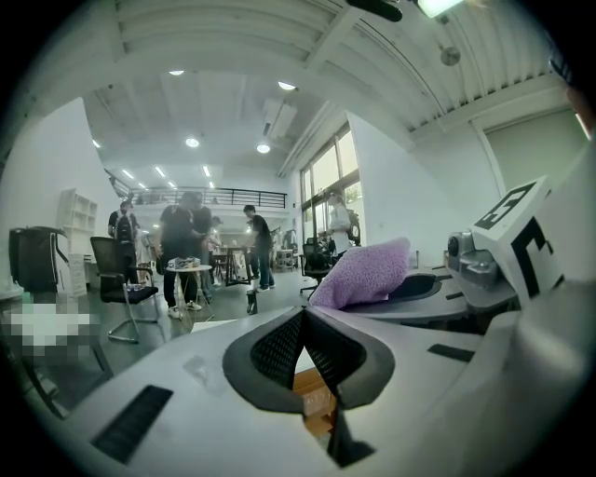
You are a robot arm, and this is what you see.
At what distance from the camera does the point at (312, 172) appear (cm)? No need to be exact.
504 cm.
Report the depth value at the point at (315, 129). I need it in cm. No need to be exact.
365 cm.
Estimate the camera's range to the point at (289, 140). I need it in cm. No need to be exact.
434 cm.
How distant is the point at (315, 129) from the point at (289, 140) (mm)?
1095 mm.
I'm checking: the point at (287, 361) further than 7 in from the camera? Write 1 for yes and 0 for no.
0
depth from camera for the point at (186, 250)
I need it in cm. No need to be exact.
138 cm.
